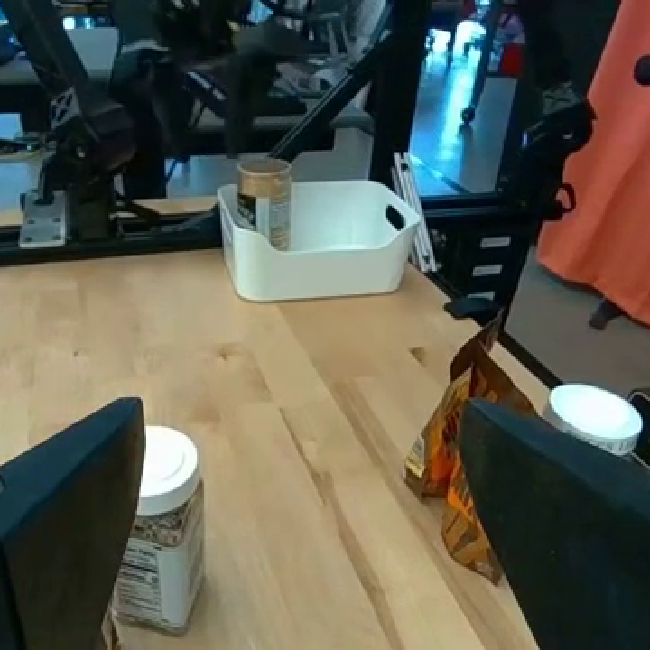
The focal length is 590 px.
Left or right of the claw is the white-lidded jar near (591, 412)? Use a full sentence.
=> With the gripper as reference, the white-lidded jar near (591, 412) sits to the right.
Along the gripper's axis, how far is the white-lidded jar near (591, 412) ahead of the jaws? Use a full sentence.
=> Along where the gripper points, the separation between its tips and the white-lidded jar near (591, 412) is 17.3 centimetres.
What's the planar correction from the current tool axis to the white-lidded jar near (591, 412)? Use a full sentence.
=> Aligning the claw with the white-lidded jar near (591, 412) in the gripper's frame takes 16.7 centimetres right and 8.7 centimetres down.
